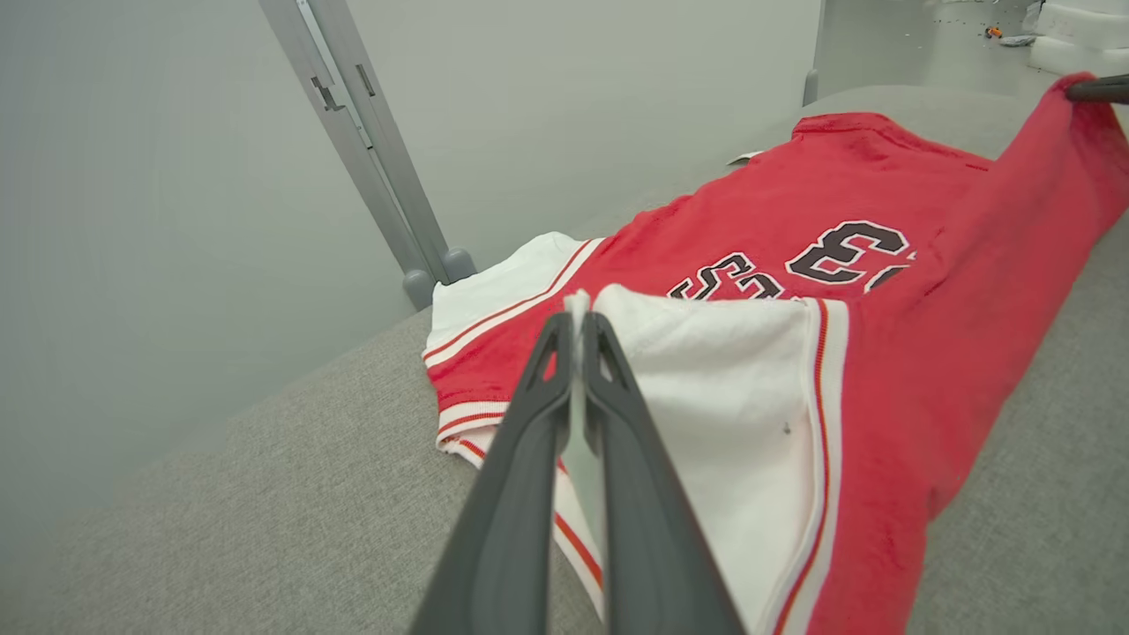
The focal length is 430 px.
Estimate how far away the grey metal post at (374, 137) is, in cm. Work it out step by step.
Actual span ≈ 7.8 cm
Edge pixels: (338, 156), (396, 127)
Span in pixels = √((396 − 338)² + (156 − 127)²) = 65 px
Distance from the camera = focal length × actual span ÷ span in pixels = 430 × 7.8 ÷ 65 = 51.6 cm
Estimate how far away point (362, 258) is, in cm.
58.1
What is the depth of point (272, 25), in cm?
42.6
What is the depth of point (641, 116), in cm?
75.6
